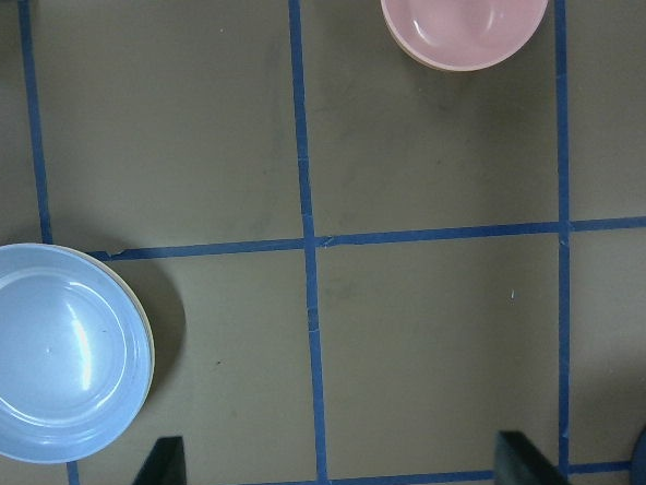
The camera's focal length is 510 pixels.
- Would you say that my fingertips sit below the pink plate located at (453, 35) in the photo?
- Yes.
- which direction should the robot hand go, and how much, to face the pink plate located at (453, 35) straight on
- Right: 12.5 centimetres, up: 22.7 centimetres.
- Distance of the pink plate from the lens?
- 45.4 centimetres.
